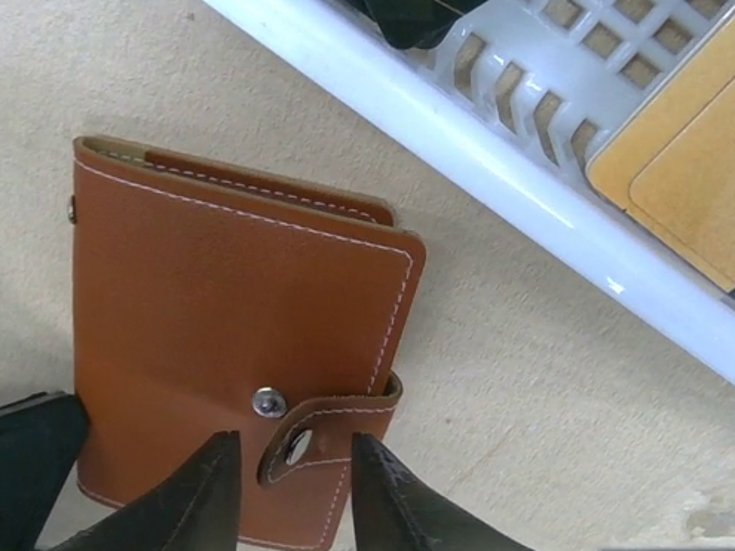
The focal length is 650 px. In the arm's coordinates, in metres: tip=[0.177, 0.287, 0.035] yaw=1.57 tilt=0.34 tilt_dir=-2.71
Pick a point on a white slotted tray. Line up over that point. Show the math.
White slotted tray: pixel (272, 14)
Spot straight below the gripper: (302, 429)
Gap right in the picture ≈ 0.000 m
Gap up in the picture ≈ 0.091 m
Picture right, in the arm's axes = (cos(yaw), sin(yaw)) = (cos(1.57), sin(1.57)) = (0.001, 1.000)
Picture up, in the arm's axes = (-sin(yaw), cos(yaw)) = (-1.000, 0.001)
Move = gap right × picture right + gap up × picture up = 0.000 × (0.001, 1.000) + 0.091 × (-1.000, 0.001) = (-0.091, 0.000) m
New position = tip + move = (0.177, 0.287) + (-0.091, 0.000) = (0.086, 0.287) m
Distance to move = √((-0.091)² + 0.000²) = 0.091 m
Lined up before the move (within 0.02 m)? 0.091 ≥ 0.02, so no
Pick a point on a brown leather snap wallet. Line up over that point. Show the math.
Brown leather snap wallet: pixel (247, 269)
Spot straight below the gripper: (302, 429)
Gap right in the picture ≈ -0.012 m
Gap up in the picture ≈ 0.039 m
Picture right, in the arm's axes = (cos(yaw), sin(yaw)) = (cos(1.57), sin(1.57)) = (0.001, 1.000)
Picture up, in the arm's axes = (-sin(yaw), cos(yaw)) = (-1.000, 0.001)
Move = gap right × picture right + gap up × picture up = -0.012 × (0.001, 1.000) + 0.039 × (-1.000, 0.001) = (-0.039, -0.012) m
New position = tip + move = (0.177, 0.287) + (-0.039, -0.012) = (0.138, 0.275) m
Distance to move = √((-0.039)² + (-0.012)²) = 0.041 m
Lined up before the move (within 0.02 m)? 0.041 ≥ 0.02, so no
